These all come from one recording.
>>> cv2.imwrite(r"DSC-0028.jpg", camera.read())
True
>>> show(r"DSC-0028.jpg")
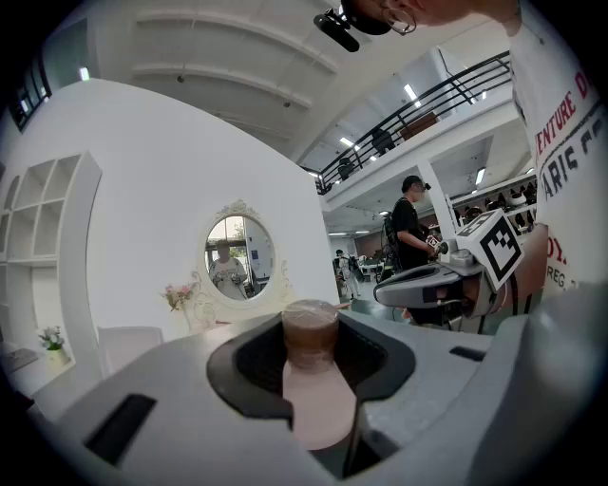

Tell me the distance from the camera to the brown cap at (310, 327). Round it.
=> 3 inches
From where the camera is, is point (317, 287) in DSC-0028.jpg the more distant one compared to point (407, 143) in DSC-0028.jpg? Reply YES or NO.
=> NO
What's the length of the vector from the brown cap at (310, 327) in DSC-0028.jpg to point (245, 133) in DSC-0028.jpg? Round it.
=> 65 inches
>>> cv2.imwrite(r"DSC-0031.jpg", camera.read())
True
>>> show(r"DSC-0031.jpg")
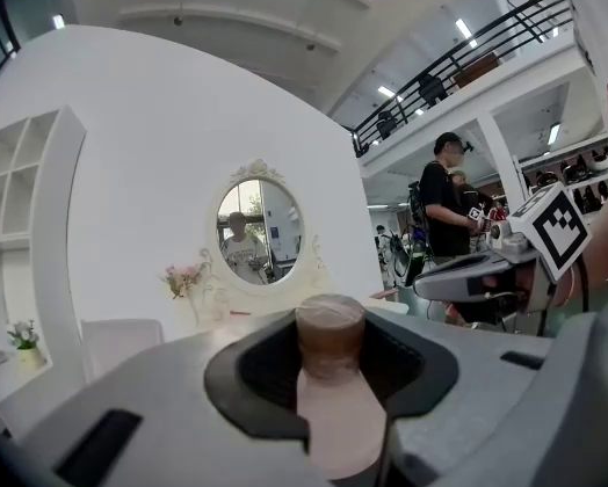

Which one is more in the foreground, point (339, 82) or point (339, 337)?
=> Point (339, 337)
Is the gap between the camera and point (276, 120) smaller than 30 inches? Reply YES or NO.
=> NO
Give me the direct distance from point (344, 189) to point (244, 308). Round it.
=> 38 inches
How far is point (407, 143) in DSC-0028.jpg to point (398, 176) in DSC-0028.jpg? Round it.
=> 26 inches
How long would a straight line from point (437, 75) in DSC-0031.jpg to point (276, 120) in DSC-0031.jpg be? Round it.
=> 136 inches
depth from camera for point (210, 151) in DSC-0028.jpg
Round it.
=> 35 inches
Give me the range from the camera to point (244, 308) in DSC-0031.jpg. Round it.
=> 33 inches
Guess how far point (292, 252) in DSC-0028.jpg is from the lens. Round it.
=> 44 inches
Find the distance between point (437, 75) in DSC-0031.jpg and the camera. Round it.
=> 70 inches
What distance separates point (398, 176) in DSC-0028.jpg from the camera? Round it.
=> 93 inches
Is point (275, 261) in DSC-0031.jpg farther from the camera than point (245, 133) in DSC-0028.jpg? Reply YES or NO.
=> NO
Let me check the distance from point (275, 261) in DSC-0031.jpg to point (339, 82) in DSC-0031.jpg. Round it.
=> 183 inches
